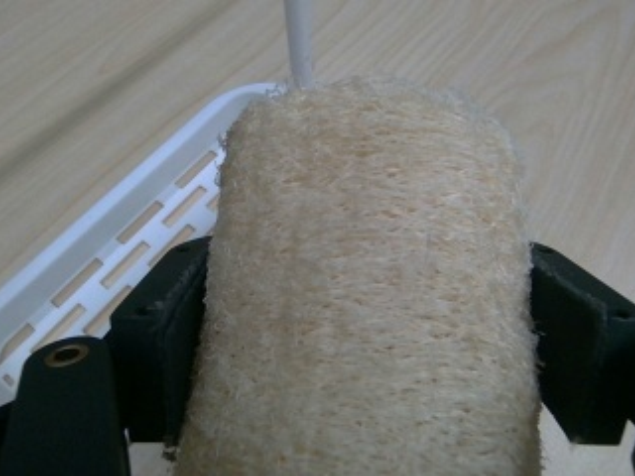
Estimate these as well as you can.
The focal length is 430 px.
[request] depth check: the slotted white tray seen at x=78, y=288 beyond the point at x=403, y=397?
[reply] yes
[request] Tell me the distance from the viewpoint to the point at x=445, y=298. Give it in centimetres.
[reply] 5.3cm
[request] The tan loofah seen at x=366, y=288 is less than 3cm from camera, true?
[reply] no
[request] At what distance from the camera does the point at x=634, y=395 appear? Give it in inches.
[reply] 2.7in
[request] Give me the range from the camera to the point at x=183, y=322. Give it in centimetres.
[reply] 7.0cm
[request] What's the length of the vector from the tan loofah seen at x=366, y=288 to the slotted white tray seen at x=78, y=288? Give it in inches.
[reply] 5.6in
